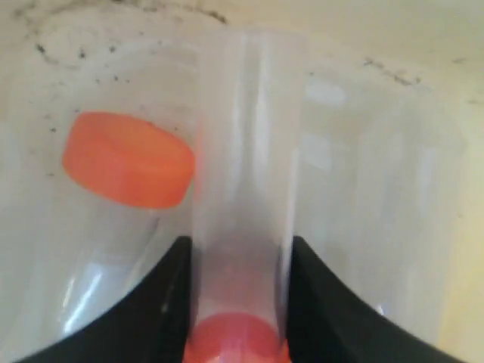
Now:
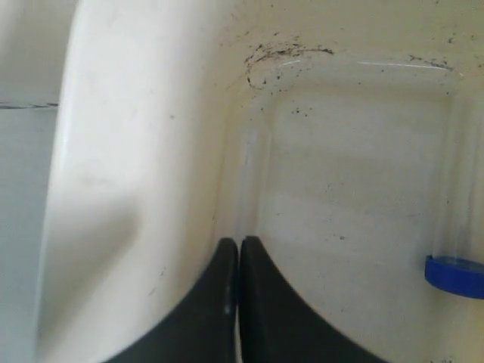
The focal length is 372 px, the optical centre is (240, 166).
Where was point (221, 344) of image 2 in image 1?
on the gripper
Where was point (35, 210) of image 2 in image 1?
out of view
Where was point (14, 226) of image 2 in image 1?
out of view
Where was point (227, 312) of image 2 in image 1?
on the gripper
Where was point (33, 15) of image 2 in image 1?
out of view
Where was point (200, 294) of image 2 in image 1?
on the gripper
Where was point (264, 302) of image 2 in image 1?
on the gripper
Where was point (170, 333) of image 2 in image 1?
on the gripper
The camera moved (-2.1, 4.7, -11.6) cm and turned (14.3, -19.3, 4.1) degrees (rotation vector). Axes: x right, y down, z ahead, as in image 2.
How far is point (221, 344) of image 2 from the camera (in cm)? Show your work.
In image 1: it moves with the camera, so can't triangulate
Depth by eye ≈ 6.3 cm
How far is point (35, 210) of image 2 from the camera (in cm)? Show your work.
In image 1: out of view, so can't triangulate
Depth by eye ≈ 30.4 cm
